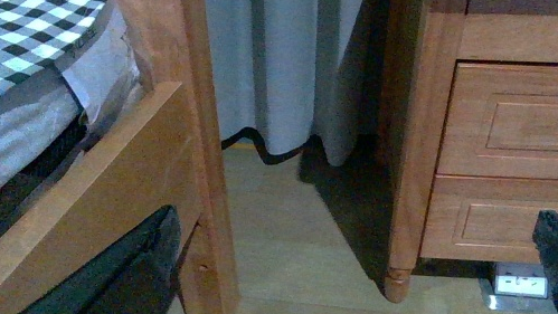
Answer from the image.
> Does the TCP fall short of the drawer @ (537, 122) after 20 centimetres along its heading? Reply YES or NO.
YES
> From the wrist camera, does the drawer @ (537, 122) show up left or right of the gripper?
right
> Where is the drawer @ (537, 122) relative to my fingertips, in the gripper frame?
22.8 centimetres right / 15.8 centimetres down / 33.5 centimetres forward
